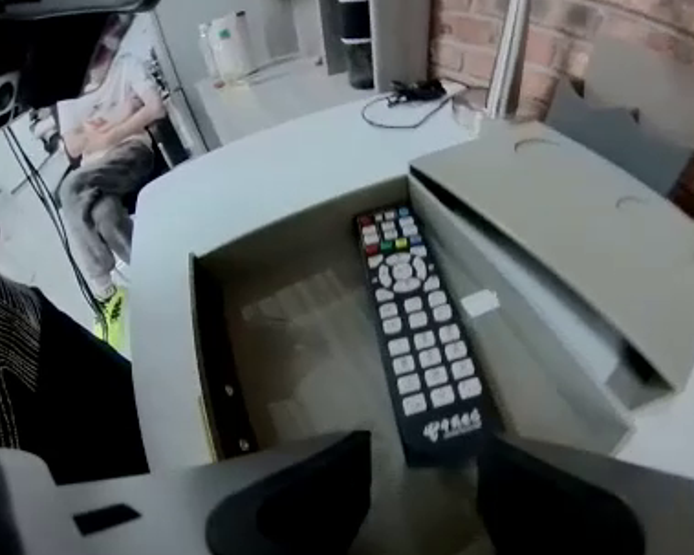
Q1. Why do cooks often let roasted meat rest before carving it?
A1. Resting helps the meat keep its juices when it is cut.

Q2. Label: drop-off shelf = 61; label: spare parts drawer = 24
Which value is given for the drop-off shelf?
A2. 61

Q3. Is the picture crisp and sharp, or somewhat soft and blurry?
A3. Somewhat soft and blurry

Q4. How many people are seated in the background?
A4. One person

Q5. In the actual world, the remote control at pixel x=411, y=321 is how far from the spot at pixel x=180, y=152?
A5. Approximately 2.646 meters.

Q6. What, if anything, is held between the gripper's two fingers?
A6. Nothing

